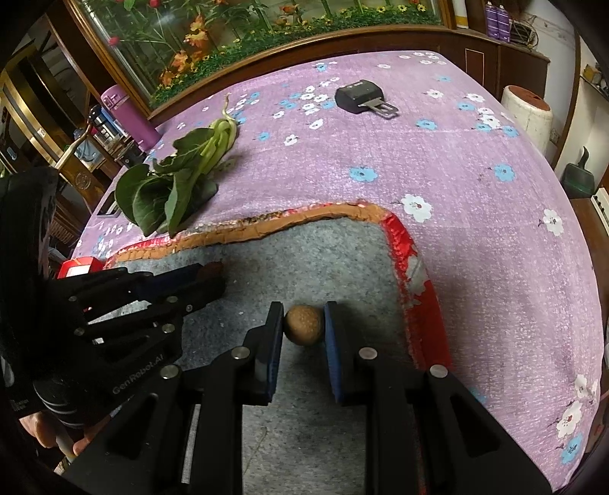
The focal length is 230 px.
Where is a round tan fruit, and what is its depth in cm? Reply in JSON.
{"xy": [305, 326], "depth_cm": 10.6}
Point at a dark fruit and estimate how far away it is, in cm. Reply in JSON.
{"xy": [213, 269], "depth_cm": 17.1}
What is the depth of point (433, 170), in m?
0.163
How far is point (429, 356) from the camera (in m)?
0.098
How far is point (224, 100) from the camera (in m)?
0.446
